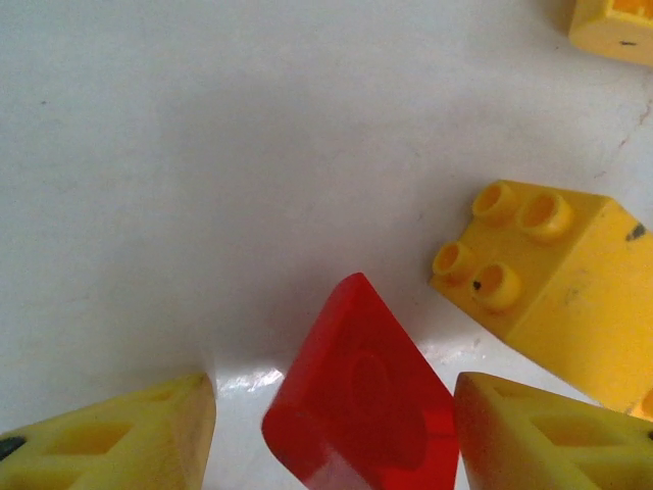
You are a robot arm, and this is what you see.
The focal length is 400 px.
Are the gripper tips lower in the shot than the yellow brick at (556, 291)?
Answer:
Yes.
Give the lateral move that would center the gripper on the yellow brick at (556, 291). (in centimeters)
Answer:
4.0 centimeters right.
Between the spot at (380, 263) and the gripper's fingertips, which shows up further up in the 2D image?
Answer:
The spot at (380, 263).
